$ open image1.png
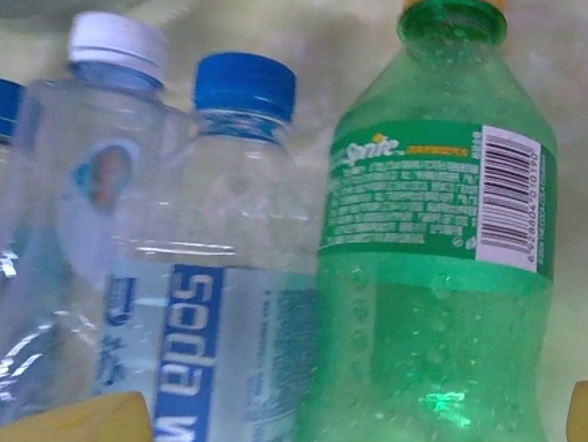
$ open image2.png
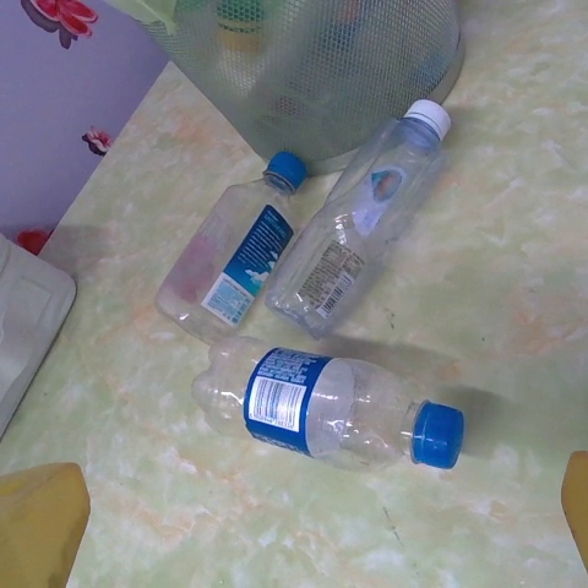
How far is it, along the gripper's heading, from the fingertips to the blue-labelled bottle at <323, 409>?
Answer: 12.7cm
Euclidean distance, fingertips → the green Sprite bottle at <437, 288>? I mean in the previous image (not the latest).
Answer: 3.2cm
